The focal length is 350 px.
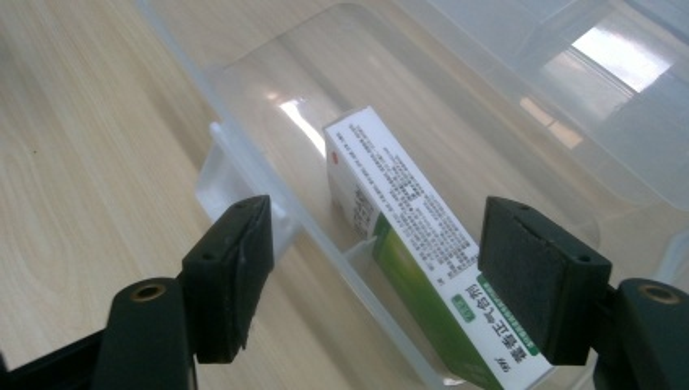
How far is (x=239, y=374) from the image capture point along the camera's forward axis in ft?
0.72

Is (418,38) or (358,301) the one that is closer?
(358,301)

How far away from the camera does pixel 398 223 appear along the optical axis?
0.16 m

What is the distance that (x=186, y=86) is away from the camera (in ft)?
0.98

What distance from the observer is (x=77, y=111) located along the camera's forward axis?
0.957 feet

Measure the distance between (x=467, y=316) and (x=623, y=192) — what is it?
209 mm

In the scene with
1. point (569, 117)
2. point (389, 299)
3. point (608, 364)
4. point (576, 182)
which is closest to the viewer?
point (608, 364)

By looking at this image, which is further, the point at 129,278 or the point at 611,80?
the point at 611,80

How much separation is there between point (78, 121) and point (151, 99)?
60 mm

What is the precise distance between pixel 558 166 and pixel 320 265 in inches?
7.78

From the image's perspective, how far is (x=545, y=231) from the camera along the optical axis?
7.8 cm

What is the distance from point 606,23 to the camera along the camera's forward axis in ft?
1.07

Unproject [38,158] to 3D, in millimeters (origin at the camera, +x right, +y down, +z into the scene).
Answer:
(-240, -29, 276)

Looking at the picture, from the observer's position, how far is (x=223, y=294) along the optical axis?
0.07 m

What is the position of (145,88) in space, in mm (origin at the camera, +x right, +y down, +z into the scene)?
(-169, -91, 300)

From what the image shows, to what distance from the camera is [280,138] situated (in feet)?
0.92

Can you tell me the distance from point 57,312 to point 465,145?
31.4 centimetres

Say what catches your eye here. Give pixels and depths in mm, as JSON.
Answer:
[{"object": "white-and-green printed cardboard box", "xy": [407, 244], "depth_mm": 154}]
